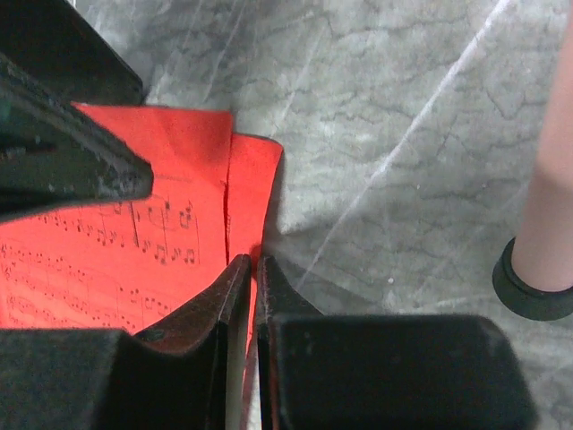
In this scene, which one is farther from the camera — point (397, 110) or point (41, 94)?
point (397, 110)

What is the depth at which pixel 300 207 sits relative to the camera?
0.143 metres

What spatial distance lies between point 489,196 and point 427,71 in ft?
0.133

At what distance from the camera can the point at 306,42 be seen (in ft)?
0.428

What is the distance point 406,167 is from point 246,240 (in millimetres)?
66

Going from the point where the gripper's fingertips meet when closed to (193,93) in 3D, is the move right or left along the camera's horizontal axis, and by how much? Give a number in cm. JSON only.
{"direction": "left", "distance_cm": 2.6}

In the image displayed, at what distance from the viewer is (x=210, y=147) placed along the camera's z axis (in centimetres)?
15.4

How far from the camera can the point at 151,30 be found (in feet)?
0.527

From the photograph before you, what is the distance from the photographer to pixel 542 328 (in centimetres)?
11.3

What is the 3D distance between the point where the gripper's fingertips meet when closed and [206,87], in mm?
72

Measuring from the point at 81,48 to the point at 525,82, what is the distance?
0.151 meters

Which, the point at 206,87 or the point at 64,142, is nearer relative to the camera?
the point at 64,142

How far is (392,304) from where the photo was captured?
13.3 centimetres

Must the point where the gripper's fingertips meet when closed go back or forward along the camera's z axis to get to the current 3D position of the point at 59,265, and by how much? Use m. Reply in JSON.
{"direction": "forward", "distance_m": 0.072}

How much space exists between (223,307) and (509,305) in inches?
3.21

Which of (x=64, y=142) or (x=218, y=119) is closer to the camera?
(x=64, y=142)

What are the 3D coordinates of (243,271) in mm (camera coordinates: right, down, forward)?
(-14, 18, 126)

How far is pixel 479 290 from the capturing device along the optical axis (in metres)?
0.119

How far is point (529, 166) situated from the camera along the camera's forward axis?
0.354 ft

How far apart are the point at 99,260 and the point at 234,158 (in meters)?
0.105

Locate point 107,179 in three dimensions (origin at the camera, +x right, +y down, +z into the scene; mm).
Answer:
(-57, -11, 120)

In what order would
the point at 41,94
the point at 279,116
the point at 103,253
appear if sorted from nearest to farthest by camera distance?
the point at 41,94, the point at 279,116, the point at 103,253

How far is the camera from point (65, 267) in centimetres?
21.8

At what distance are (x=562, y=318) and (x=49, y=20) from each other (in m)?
0.192

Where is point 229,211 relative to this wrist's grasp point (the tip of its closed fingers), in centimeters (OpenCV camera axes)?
(-1.1, -1.9, 0.6)

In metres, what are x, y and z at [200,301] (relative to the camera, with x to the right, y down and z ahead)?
(-0.021, 0.021, 0.095)

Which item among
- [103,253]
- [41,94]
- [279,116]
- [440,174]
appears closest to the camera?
[41,94]
